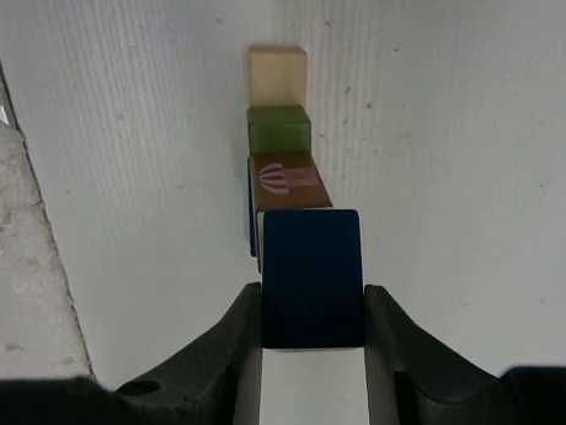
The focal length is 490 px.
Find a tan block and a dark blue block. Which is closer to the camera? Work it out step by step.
Tan block: pixel (277, 69), depth: about 24.3 cm
Dark blue block: pixel (311, 266), depth: about 13.6 cm
Comparison: 13.6 < 24.3
Closer: dark blue block
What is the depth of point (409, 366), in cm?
8.2
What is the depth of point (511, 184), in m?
0.31
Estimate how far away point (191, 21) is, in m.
0.24
